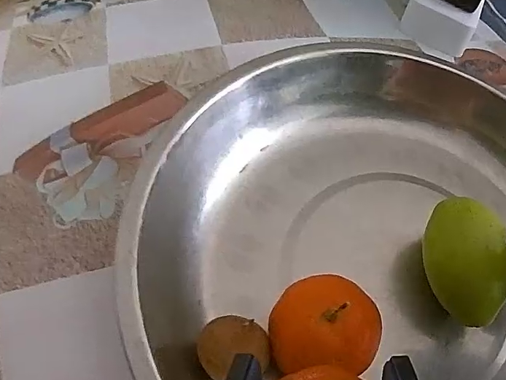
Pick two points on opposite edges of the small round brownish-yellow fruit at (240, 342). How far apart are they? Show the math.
True size ≈ 2.5 cm
Opposite edges: (197, 356), (266, 335)
Apparent size = √((266 - 197)² + (356 - 335)²) = 72 px
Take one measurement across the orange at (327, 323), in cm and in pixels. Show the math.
True size ≈ 3.8 cm
Opposite edges: (269, 323), (380, 324)
Apparent size = √((380 - 269)² + (324 - 323)²) = 111 px
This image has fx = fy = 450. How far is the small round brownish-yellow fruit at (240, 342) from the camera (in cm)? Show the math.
Distance = focal length · true size / apparent size = 450 · 2.5 / 72 = 15.6 cm
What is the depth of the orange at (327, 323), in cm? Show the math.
Distance = focal length · true size / apparent size = 450 · 3.8 / 111 = 15.4 cm
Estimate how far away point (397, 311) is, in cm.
18.7
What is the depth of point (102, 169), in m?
0.187
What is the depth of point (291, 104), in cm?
20.6
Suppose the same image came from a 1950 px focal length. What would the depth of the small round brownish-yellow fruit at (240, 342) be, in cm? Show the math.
Distance = focal length · true size / apparent size = 1950 · 2.5 / 72 = 67.7 cm
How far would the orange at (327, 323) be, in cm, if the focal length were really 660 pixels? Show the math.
Distance = focal length · true size / apparent size = 660 · 3.8 / 111 = 22.6 cm
